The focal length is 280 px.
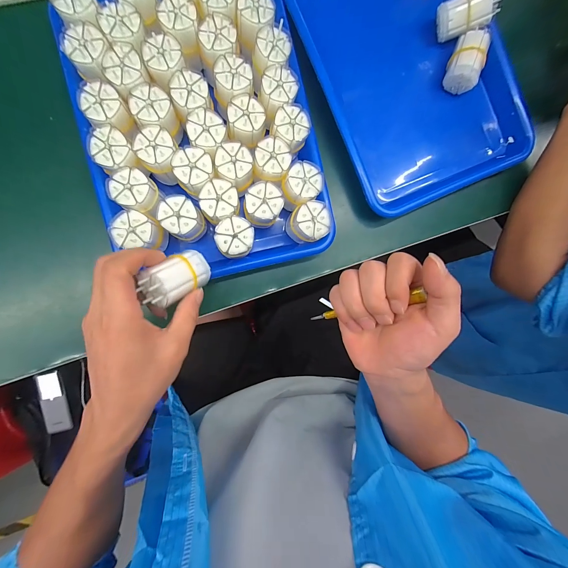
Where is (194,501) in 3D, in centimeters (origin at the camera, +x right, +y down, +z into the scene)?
(-8.0, 19.4, 24.6)

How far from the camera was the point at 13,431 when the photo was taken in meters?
0.636

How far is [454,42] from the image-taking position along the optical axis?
14.24 inches

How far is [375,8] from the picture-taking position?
374 millimetres

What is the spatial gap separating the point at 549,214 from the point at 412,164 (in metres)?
0.175

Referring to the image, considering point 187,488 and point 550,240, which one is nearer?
point 187,488

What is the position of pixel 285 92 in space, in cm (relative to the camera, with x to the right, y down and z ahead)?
(0.1, -19.7, 28.3)

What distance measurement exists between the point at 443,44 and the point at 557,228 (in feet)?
0.922

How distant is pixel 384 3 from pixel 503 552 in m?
0.592

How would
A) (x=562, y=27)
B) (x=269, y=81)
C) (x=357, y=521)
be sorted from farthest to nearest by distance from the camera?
1. (x=562, y=27)
2. (x=269, y=81)
3. (x=357, y=521)

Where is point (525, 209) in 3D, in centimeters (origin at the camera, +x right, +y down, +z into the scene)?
(31.8, -9.8, 36.4)

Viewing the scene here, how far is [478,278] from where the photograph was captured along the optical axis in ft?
1.765

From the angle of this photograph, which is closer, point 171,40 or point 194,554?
point 194,554

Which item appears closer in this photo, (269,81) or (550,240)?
(269,81)

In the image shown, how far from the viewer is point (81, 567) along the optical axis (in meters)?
0.260

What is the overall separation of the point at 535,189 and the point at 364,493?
417 mm

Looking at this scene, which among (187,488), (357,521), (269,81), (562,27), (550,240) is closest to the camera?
(357,521)

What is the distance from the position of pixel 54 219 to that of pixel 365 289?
75.5cm

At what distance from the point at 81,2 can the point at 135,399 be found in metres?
0.366

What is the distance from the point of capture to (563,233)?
337 mm

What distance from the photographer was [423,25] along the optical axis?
37.2cm

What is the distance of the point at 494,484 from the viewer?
0.279 m

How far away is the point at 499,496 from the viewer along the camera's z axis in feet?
0.857
